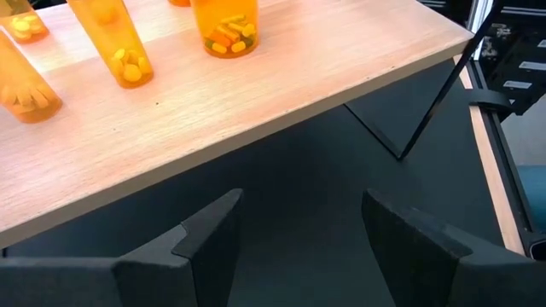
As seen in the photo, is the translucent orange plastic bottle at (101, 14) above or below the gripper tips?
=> above
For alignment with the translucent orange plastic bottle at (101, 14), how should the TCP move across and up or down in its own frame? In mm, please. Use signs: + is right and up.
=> (-94, 75)
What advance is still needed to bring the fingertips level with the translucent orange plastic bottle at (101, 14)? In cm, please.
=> 5.0
